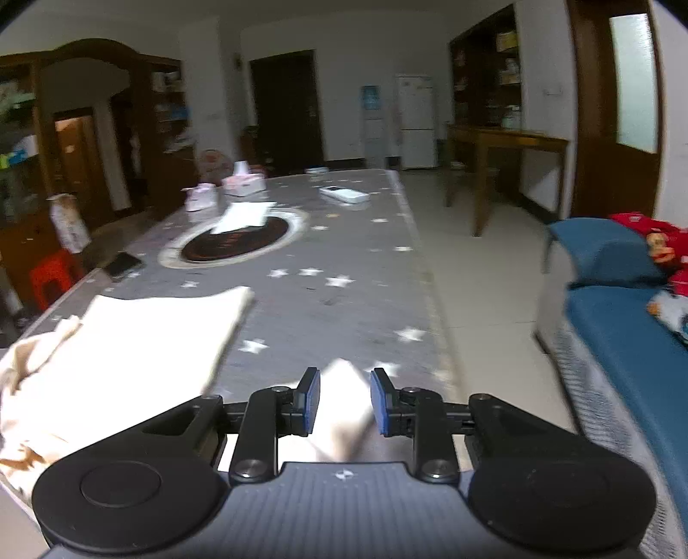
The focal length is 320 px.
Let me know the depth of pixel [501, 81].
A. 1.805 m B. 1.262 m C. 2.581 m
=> C.
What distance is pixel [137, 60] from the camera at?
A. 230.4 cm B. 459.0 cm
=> A.
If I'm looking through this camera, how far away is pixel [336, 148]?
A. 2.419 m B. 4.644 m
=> B.
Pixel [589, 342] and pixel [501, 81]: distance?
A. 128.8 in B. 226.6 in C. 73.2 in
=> A.
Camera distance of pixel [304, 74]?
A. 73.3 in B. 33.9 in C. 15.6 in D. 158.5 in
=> D.
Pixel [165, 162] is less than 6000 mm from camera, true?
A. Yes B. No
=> A.
